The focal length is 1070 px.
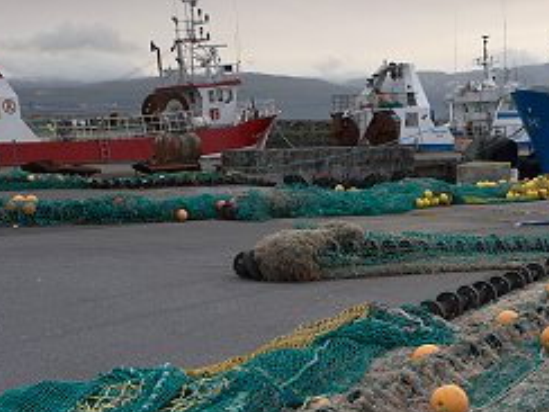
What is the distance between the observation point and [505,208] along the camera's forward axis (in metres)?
16.4

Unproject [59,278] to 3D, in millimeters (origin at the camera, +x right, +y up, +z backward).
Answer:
(-1847, -637, -9590)

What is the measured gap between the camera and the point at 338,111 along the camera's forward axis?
143ft

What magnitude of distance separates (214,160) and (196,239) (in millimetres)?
16386

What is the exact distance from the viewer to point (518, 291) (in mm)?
7295

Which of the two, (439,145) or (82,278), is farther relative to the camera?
(439,145)

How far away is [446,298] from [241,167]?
21271mm

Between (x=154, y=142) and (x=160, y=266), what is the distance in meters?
21.5

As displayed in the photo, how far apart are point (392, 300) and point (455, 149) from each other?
33317 millimetres

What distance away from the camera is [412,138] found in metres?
39.3

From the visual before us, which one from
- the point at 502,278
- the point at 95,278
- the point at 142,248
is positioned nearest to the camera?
the point at 502,278

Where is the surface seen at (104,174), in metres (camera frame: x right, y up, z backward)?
(-3.94, 0.71, -26.03)

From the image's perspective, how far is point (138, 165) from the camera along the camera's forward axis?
2763 cm

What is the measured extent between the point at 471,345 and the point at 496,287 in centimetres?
191

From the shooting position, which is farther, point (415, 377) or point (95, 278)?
point (95, 278)

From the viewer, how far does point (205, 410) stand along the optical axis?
3635 mm

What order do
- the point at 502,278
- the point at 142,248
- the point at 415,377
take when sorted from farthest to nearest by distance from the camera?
1. the point at 142,248
2. the point at 502,278
3. the point at 415,377

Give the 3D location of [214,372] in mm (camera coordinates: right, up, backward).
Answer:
(-251, -707, -4568)

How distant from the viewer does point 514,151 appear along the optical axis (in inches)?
1430

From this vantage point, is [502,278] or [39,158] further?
[39,158]

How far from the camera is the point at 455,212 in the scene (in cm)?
1583

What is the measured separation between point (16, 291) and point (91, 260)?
6.52 ft

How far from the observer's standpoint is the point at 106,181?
21.5 meters
